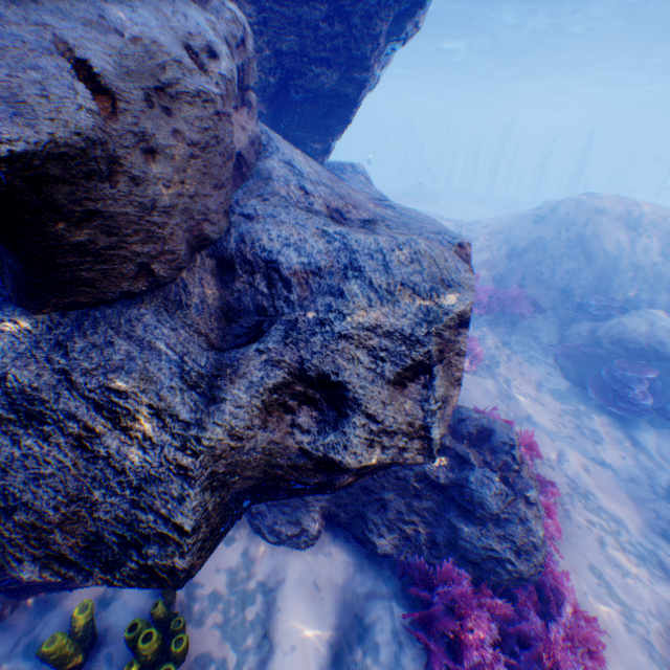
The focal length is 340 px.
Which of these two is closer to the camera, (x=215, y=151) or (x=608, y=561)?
(x=215, y=151)

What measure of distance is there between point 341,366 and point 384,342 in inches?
13.5

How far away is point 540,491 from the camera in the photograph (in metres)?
5.13

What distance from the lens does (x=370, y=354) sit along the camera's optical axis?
2.27 meters

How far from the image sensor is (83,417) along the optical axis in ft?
5.98

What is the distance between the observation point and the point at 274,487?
7.76 ft

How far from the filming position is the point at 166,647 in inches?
105

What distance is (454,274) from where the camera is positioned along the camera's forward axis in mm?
2902

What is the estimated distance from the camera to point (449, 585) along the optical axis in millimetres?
3336

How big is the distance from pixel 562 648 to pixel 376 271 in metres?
3.65

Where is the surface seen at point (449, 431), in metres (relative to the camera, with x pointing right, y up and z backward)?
(1.40, -1.18, -4.08)

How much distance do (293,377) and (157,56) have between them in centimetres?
205

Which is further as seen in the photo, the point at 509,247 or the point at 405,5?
the point at 509,247

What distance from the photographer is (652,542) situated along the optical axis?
4.91 meters

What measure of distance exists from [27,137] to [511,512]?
4.46m

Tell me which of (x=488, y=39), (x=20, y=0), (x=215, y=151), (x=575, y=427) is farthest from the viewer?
(x=488, y=39)

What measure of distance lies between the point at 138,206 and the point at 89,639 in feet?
11.5

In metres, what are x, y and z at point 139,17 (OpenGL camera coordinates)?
(-1.10, 1.78, -1.88)

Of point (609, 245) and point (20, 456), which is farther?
point (609, 245)

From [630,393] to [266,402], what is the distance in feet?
28.2

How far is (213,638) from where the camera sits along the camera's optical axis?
9.91 feet

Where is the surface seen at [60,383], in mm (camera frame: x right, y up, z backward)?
(-1532, -271, -1868)

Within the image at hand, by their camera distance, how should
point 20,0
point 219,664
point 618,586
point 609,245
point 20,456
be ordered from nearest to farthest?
point 20,0 → point 20,456 → point 219,664 → point 618,586 → point 609,245
